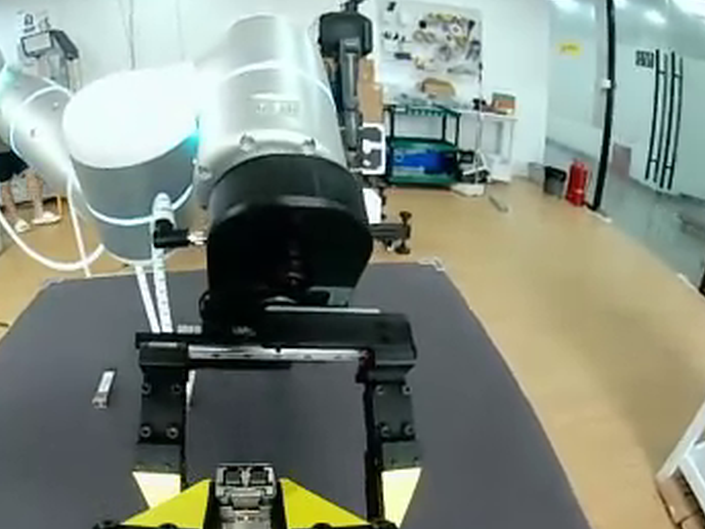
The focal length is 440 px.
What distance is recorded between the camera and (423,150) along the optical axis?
3.864 m

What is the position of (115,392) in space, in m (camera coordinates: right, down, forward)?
(-0.257, 0.137, 0.408)

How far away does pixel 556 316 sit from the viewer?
2050 millimetres

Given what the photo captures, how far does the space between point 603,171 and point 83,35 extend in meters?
5.125

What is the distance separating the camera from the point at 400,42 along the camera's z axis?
3757 millimetres

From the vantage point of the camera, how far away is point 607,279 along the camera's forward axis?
2.483m

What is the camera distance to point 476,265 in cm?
251.8

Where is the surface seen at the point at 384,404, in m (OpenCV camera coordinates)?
(0.016, 0.065, 0.195)

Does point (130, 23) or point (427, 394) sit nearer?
point (427, 394)

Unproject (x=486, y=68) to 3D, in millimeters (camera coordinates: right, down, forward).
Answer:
(1443, -2014, 3984)

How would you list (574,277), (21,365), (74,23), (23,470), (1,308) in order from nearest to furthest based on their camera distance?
(23,470) < (21,365) < (1,308) < (574,277) < (74,23)

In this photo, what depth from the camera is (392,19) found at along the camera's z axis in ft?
11.985

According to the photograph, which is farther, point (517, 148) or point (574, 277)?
point (517, 148)

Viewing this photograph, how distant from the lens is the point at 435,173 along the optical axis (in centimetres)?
395.7

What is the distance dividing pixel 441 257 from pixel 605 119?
2.687m

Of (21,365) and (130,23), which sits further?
(130,23)

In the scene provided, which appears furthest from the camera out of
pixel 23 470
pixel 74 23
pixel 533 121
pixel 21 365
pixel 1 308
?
pixel 533 121

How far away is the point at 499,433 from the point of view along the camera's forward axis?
39.1 cm

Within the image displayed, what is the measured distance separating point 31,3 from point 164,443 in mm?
4817

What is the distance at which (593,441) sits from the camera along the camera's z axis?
130.3 cm

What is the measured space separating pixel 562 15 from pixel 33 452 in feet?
16.953

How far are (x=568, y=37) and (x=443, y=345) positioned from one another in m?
4.655

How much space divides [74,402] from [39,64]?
4.308 metres
